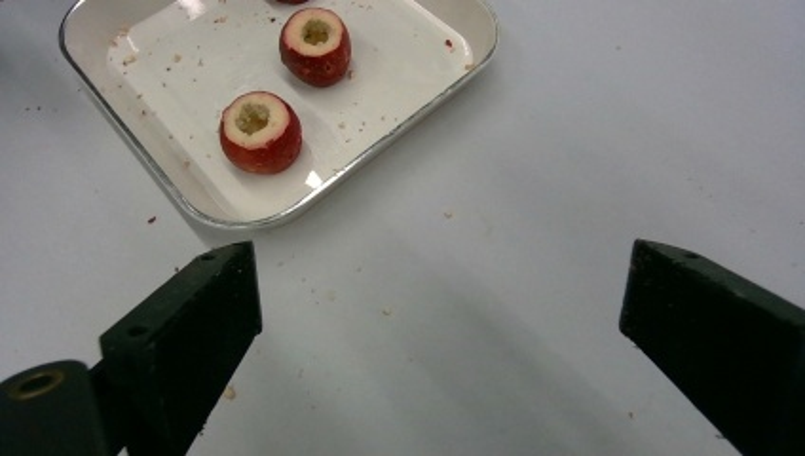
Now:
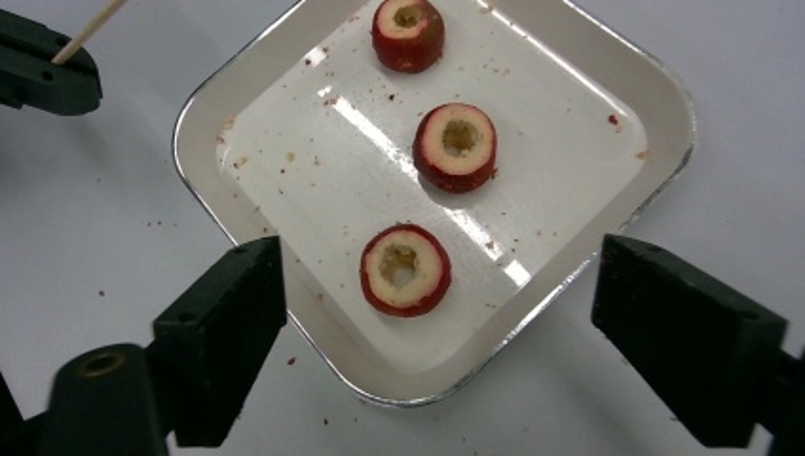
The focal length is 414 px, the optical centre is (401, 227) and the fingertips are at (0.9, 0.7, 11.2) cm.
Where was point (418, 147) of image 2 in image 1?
[281, 36]
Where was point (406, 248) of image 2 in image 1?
[261, 107]
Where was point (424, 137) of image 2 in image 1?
[287, 29]
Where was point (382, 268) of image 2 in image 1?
[239, 124]
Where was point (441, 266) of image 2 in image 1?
[288, 119]
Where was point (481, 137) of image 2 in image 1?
[333, 32]
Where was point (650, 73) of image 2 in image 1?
[469, 2]
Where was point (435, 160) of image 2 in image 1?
[293, 44]
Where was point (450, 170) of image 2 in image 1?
[305, 52]
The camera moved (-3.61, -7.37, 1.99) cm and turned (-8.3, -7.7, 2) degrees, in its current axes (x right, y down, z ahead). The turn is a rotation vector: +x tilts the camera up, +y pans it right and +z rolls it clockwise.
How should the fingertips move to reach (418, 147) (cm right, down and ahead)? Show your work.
In image 1: (281, 36)
Lens distortion: small
Corrected for the turn = (281, 36) rotated by (8.3, 7.7, -2) degrees = (324, -31)
Parallax in y = -31 - 147 = -178 px
Pixels from centre = -31 - 227 = -258 px
Depth = (focal length * move down - pixels from centre * move ahead) / parallax = (414 * (-7.37) - (-258) * 1.99) / (-178) = (-3051.18 - (-513.42)) / (-178) = -2537.76 / (-178) = 14.3 cm
Right of the camera = (x - centre x) * depth / focal length = (418 - 401) * 14.3 / 414 = 0.6 cm
Down from the camera = (y - centre y) * depth / focal length = (147 - 227) * 14.3 / 414 = -2.8 cm
Offset = (right, down, depth) - fingertips = (0.6, -2.8, 14.3) - (0.9, 0.7, 11.2) = (-0.3, -3.5, 3.1) cm
Would the fingertips close on that exact spot? no
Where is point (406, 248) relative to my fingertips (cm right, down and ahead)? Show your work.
In image 1: (261, 107)
Lens distortion: small
Corrected for the turn = (261, 107) rotated by (8.3, 7.7, -2) degrees = (310, 49)
Parallax in y = 49 - 248 = -199 px
Pixels from centre = 49 - 227 = -178 px
Depth = (focal length * move down - pixels from centre * move ahead) / parallax = (414 * (-7.37) - (-178) * 1.99) / (-199) = (-3051.18 - (-354.22)) / (-199) = -2696.96 / (-199) = 13.6 cm
Right of the camera = (x - centre x) * depth / focal length = (406 - 401) * 13.6 / 414 = 0.2 cm
Down from the camera = (y - centre y) * depth / focal length = (248 - 227) * 13.6 / 414 = 0.7 cm
Offset = (right, down, depth) - fingertips = (0.2, 0.7, 13.6) - (0.9, 0.7, 11.2) = (-0.7, 0.0, 2.4) cm
Would the fingertips close on that exact spot? no
